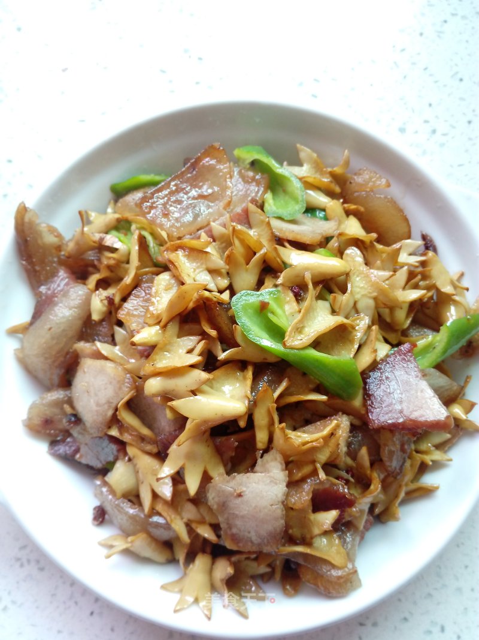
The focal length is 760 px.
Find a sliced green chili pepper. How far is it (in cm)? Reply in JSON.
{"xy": [270, 338], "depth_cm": 30.2}
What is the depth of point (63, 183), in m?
0.34
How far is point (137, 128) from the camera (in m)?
0.35
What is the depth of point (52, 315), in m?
0.33
